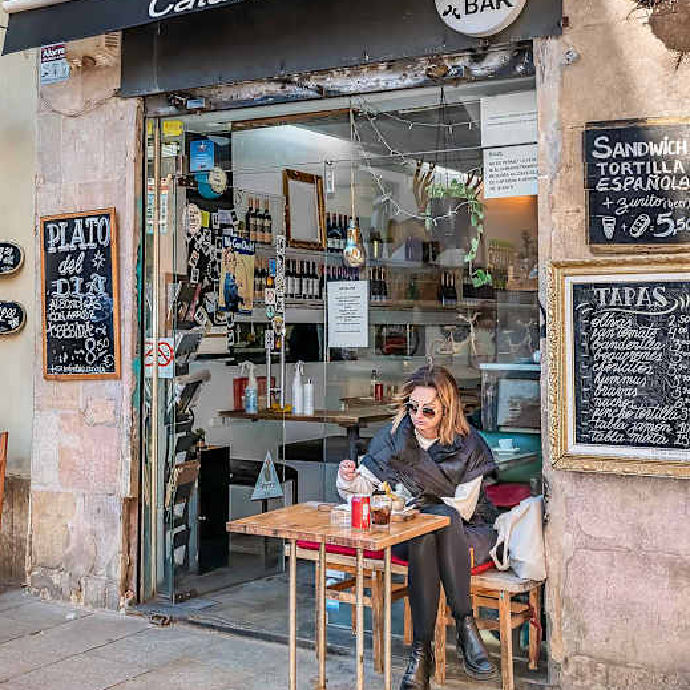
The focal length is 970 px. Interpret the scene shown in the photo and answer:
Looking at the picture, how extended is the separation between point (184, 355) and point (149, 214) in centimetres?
88

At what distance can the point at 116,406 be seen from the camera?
18.9 ft

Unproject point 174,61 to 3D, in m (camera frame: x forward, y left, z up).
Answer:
(5.51, 0.97, 1.61)

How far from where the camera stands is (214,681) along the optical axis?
14.8 feet

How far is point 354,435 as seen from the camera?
19.9ft

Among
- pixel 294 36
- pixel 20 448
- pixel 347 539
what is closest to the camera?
pixel 347 539

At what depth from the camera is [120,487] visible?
225 inches

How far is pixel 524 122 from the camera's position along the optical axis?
15.6ft

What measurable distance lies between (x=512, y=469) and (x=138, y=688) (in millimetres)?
2070

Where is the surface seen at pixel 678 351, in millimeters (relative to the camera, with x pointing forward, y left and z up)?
(4038, -1390, -28)

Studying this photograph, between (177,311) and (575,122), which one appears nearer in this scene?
(575,122)

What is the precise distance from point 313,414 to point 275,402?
0.51 metres

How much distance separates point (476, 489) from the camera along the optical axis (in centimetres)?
453

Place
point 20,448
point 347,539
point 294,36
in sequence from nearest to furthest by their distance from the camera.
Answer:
point 347,539
point 294,36
point 20,448

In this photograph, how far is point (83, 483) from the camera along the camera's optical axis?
585cm

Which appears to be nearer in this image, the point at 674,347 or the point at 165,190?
the point at 674,347

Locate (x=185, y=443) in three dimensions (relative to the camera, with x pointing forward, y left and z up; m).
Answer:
(6.04, 0.99, -0.61)

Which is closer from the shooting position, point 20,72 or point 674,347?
point 674,347

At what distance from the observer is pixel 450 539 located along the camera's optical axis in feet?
13.8

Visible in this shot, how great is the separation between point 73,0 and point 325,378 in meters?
2.66

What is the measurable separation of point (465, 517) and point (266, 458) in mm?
2434

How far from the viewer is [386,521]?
3926mm

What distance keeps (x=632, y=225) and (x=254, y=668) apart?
270cm
